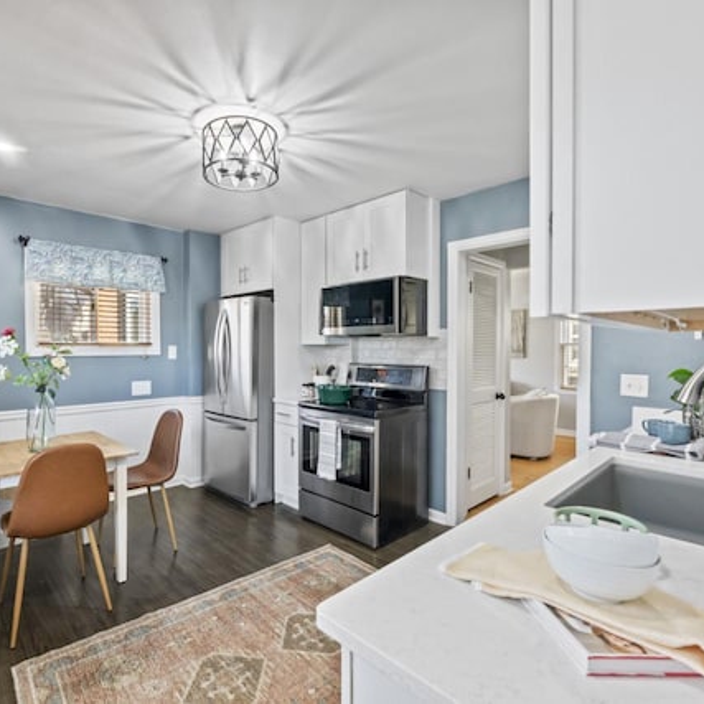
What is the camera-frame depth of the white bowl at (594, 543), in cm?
72.6
